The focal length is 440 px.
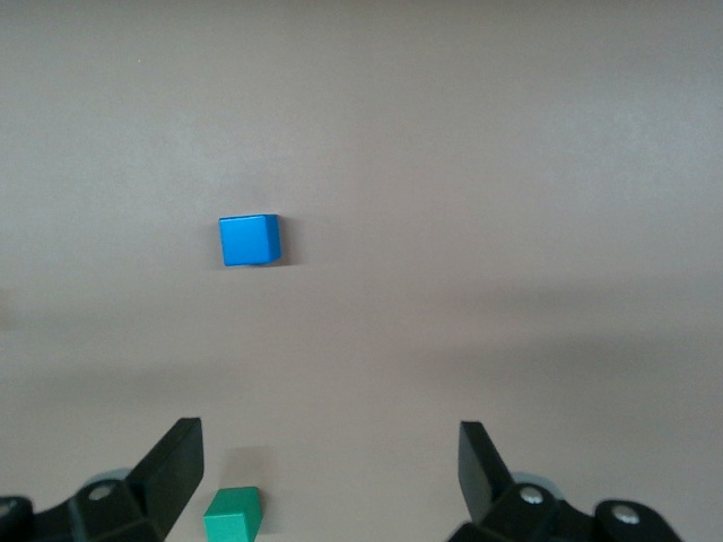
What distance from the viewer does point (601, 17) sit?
0.449m

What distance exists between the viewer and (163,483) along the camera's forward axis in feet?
0.393

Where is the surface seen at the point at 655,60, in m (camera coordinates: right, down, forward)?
(0.305, -0.223, 0.453)

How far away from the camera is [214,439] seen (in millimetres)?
533

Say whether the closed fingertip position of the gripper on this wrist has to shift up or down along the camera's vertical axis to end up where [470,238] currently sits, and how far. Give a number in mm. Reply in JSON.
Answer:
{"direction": "up", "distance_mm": 98}

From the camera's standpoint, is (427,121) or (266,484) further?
(266,484)

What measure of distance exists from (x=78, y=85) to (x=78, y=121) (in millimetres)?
38

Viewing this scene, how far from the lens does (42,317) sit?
1.695 ft

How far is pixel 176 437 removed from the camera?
0.133 meters

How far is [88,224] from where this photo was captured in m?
0.498

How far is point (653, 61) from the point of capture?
0.454 meters

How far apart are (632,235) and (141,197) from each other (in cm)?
55.0

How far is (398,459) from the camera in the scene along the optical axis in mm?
529

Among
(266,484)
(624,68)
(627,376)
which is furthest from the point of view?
(266,484)

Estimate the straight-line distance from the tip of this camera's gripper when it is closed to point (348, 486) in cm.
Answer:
42.5

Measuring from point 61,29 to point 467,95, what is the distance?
44.2cm

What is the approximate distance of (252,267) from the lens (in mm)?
499

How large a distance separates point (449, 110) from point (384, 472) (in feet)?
1.407

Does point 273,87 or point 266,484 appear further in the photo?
point 266,484

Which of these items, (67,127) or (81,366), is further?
(81,366)

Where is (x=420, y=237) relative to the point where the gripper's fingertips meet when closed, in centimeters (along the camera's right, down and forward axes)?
(7.4, -9.9, 32.5)

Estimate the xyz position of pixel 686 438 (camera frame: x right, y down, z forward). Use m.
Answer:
(0.382, 0.197, 0.514)

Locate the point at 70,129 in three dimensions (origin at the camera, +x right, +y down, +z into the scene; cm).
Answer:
(-32.8, -16.0, 48.3)

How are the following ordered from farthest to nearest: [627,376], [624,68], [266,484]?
[266,484], [627,376], [624,68]

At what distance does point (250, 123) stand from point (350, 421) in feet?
1.186

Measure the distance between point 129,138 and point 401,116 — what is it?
11.89 inches

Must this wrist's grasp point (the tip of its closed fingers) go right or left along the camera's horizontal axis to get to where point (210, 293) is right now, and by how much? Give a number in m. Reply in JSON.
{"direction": "left", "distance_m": 0.167}
